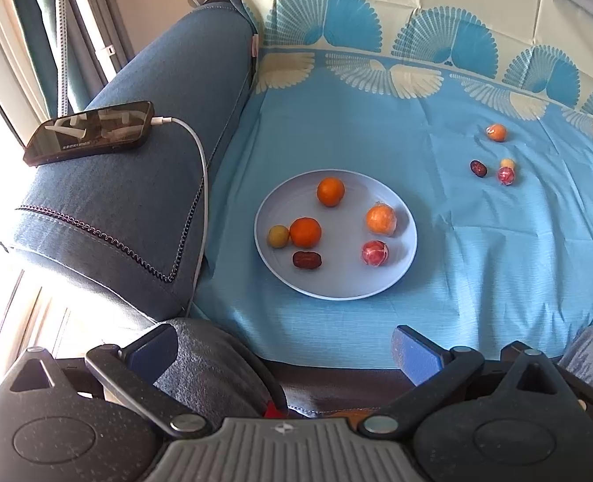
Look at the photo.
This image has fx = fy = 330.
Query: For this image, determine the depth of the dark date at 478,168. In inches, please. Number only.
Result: 18.7
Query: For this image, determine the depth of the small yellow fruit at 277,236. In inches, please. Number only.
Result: 15.5
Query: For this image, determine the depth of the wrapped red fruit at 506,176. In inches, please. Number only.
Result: 18.0
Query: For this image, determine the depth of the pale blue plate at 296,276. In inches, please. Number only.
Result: 14.9
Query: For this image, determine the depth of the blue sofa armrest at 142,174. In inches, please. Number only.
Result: 12.1
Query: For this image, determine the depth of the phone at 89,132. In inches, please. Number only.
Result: 11.8
